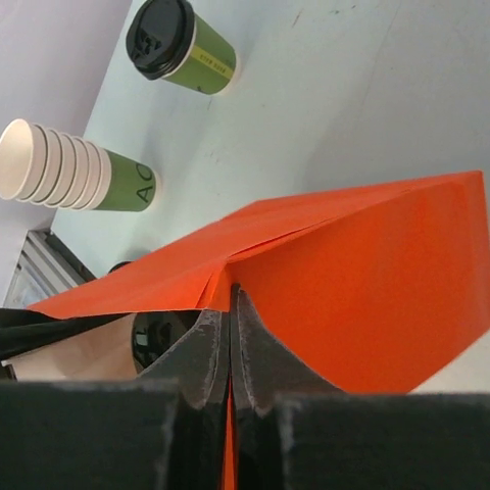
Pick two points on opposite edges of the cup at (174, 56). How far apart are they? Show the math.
Physical size ~ 8.3 cm
Edge pixels: (152, 79), (208, 24)
Size in pixels = sqrt((208 - 152)**2 + (79 - 24)**2) = 78 px
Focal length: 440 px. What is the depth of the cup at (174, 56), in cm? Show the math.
Depth = focal length * physical size / size in pixels = 440 * 8.3 / 78 = 46.8 cm
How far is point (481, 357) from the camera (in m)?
0.362
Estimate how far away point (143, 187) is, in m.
0.581
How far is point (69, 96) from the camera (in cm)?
74.5
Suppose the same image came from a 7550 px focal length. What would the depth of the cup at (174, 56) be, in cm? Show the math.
Depth = focal length * physical size / size in pixels = 7550 * 8.3 / 78 = 803.4 cm
